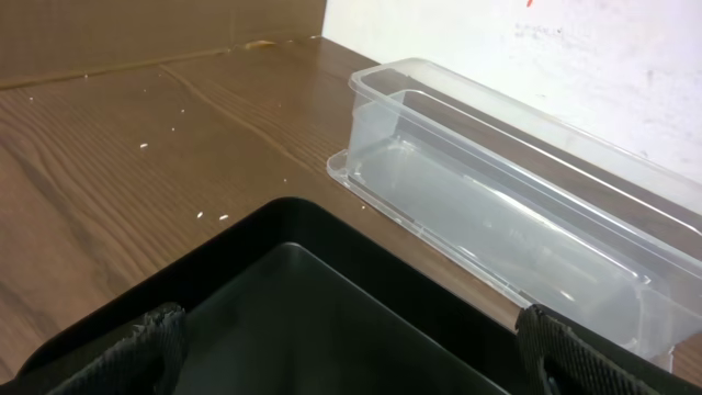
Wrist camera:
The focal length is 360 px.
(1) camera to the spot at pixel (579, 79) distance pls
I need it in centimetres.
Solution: About 47.7 cm.
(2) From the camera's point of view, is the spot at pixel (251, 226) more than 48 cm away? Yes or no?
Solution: No.
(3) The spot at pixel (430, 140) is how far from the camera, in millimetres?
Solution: About 281 mm.
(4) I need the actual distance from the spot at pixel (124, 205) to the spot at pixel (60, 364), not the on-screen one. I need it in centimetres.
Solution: About 25.5 cm.
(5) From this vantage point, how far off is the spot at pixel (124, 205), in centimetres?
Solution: About 28.1 cm.
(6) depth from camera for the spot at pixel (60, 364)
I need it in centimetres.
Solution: About 6.3 cm.
